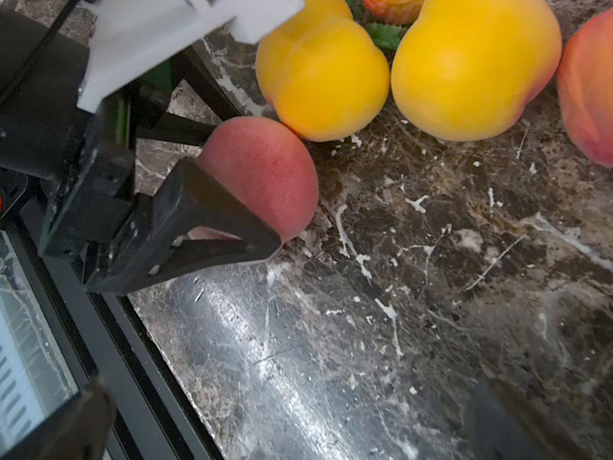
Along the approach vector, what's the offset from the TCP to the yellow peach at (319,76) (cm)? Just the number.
14

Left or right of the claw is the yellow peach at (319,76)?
right

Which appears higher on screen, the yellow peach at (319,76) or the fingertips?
the yellow peach at (319,76)

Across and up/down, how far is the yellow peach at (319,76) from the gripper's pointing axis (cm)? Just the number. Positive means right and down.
1, -5

